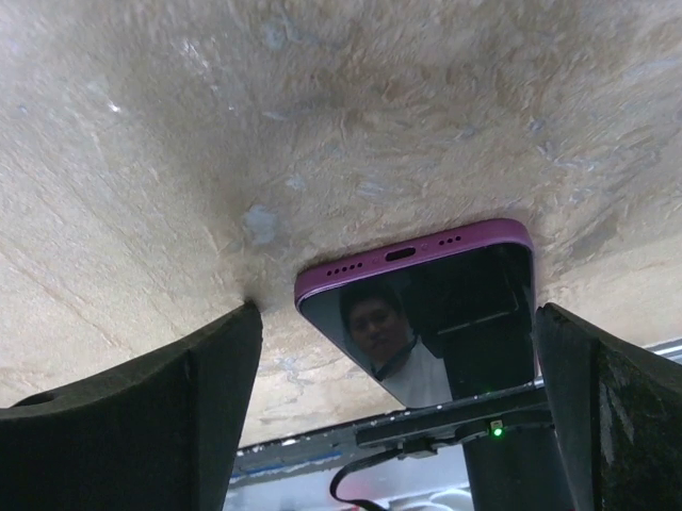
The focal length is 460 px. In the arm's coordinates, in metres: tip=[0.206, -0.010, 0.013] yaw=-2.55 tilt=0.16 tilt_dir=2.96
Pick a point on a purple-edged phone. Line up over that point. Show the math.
Purple-edged phone: at (422, 309)
Where the gripper would land: (397, 310)
Offset right in the image ≈ 0.008 m
Offset up in the image ≈ 0.001 m
Image right, in the arm's axes = (cos(yaw), sin(yaw)) = (cos(-2.55), sin(-2.55)) = (-0.830, -0.558)
Image up, in the arm's axes = (-sin(yaw), cos(yaw)) = (0.558, -0.830)
Move = offset right × image right + offset up × image up = 0.008 × (-0.830, -0.558) + 0.001 × (0.558, -0.830) = (-0.006, -0.005) m
Target = tip + move = (0.206, -0.010) + (-0.006, -0.005) = (0.200, -0.015) m
Distance to move = √((-0.006)² + (-0.005)²) = 0.008 m
Lined up to begin with (within 0.02 m)? 0.008 < 0.02, so yes
